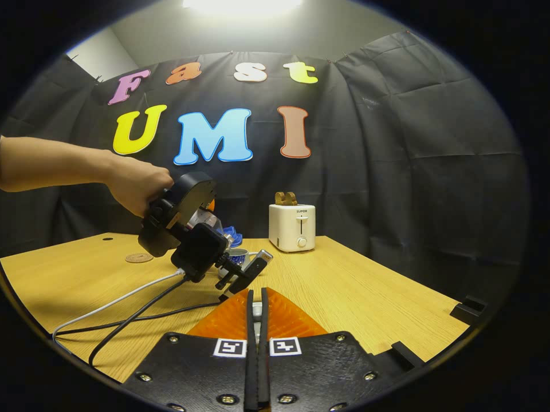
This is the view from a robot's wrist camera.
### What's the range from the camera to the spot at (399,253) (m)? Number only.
0.569

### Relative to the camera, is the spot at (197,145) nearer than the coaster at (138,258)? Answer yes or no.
no

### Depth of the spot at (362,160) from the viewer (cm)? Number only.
75.7

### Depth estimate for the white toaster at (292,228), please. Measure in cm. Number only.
56.3

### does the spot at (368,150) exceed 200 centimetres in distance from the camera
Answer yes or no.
no

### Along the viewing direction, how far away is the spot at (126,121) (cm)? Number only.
62.5

